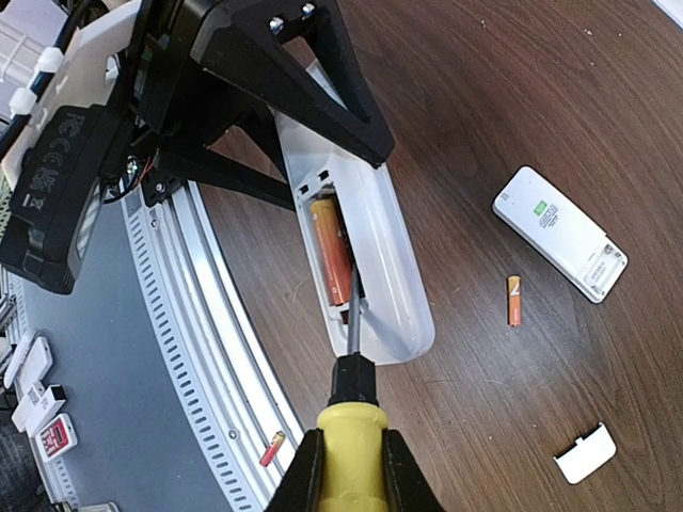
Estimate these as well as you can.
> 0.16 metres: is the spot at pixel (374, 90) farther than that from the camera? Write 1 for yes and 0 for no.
1
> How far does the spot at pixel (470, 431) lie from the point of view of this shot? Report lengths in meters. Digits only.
0.285
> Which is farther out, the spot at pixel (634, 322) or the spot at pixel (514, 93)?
spot at pixel (514, 93)
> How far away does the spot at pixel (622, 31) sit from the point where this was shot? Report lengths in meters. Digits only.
0.312
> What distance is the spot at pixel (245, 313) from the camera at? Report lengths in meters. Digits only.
0.366
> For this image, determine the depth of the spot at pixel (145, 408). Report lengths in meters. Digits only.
0.374
